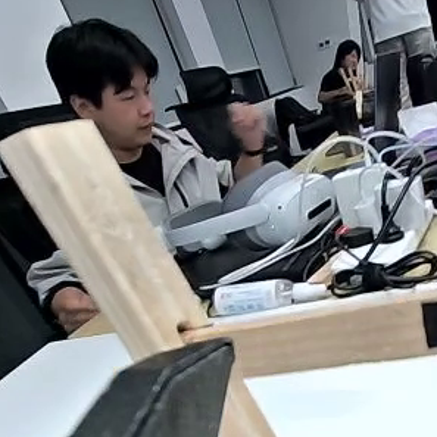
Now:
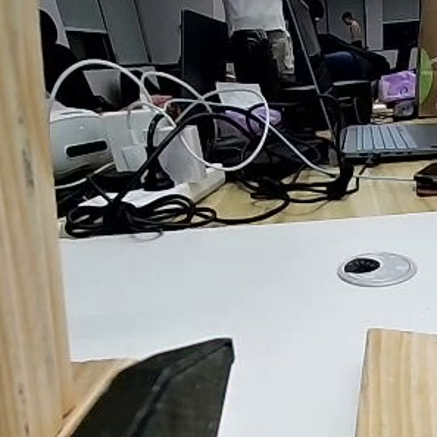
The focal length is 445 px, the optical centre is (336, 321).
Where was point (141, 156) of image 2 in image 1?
[374, 213]
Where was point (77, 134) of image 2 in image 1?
[313, 199]
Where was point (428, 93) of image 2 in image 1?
out of view
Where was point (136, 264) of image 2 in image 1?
hidden
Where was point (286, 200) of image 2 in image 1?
out of view
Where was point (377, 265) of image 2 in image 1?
out of view
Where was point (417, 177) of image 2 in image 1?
out of view
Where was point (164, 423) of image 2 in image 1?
on the gripper
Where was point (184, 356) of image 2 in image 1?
on the gripper
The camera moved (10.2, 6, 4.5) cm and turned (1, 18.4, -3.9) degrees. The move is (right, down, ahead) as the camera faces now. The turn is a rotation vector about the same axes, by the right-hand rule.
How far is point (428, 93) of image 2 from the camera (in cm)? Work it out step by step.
Match in image 1: out of view, so can't triangulate
Depth by eye ~ 113.1 cm
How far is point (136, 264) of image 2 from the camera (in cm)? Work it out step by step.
Match in image 1: hidden, so can't triangulate
Depth by eye ~ 37.0 cm
